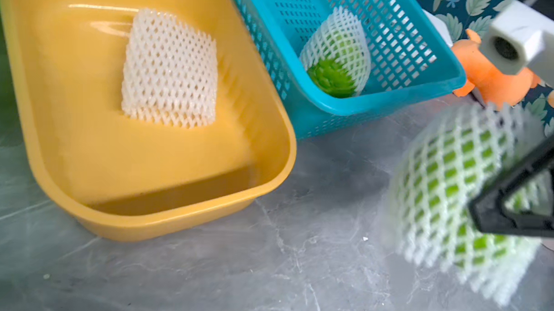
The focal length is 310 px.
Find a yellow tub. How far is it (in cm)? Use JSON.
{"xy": [145, 180], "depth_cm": 24.0}
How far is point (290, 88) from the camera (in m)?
0.26
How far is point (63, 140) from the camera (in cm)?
22.3
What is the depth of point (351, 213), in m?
0.33
